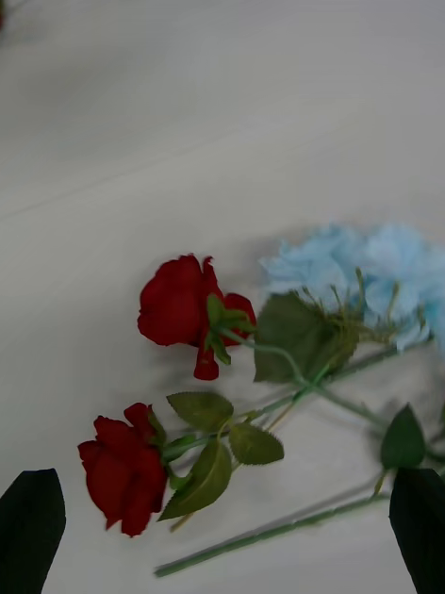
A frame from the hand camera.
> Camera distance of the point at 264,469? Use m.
0.315 m
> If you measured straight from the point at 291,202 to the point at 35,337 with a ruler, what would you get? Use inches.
11.1 in
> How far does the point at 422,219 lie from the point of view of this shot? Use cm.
33.9 cm
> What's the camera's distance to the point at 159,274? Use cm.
29.9 cm
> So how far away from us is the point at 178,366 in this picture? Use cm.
33.9 cm
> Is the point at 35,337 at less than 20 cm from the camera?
no
